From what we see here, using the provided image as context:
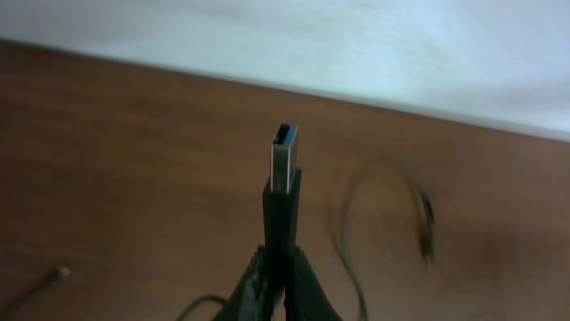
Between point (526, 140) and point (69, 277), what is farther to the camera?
point (526, 140)

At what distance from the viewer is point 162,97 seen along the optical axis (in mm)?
410

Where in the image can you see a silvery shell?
(284, 156)

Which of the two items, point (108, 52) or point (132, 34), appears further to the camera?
point (108, 52)

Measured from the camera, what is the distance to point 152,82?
416mm

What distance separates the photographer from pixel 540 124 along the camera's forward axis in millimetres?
448

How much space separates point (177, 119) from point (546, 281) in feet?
1.796

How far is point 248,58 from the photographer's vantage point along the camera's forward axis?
394mm

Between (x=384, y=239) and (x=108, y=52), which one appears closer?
(x=384, y=239)

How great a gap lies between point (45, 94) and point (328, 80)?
39.3cm

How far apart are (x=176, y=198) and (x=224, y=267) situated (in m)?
0.107

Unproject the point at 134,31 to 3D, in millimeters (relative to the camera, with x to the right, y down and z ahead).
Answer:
(-196, -168, 373)

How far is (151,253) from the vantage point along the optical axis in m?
0.348

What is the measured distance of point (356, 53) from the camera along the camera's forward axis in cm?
37.1

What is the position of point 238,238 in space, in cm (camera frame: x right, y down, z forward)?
(-6.0, 9.7, 36.4)

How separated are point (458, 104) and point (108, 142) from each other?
1.647 feet

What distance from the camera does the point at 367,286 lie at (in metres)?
0.361

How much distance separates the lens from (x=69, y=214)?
13.85 inches
